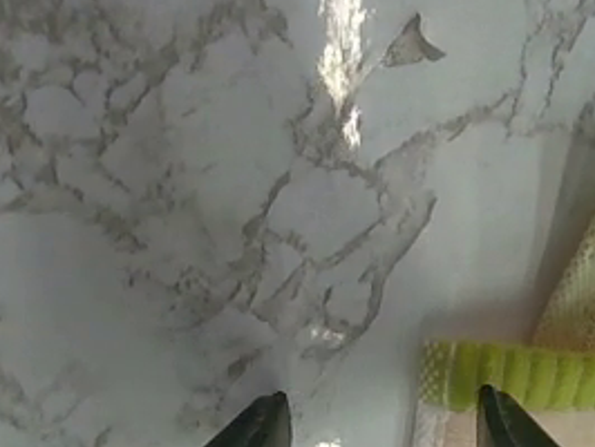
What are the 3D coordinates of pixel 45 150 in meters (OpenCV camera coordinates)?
(-0.034, -0.010, 0.124)

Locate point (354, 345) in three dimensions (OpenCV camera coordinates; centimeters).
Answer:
(1.0, 2.1, 14.9)

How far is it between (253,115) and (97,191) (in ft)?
0.080

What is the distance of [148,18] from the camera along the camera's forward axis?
0.119m

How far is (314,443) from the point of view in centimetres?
15.6

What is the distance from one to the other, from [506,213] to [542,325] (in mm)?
24

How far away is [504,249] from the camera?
0.481 ft

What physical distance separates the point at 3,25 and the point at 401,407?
9.0 centimetres

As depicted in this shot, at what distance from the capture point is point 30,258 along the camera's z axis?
13.0cm

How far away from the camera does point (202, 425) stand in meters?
0.149

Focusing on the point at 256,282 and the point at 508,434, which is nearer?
the point at 508,434

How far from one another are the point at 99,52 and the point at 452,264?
0.065 metres

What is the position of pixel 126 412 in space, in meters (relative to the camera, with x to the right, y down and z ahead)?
(-0.028, 0.031, 0.145)

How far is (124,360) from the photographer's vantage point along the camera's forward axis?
0.140 metres

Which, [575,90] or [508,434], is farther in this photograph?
[575,90]

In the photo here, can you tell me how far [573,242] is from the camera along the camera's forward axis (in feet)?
0.491

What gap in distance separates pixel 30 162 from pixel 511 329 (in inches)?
3.35

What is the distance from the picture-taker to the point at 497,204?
0.143 meters

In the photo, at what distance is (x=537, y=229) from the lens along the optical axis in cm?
14.7

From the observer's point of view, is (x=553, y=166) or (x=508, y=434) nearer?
(x=508, y=434)
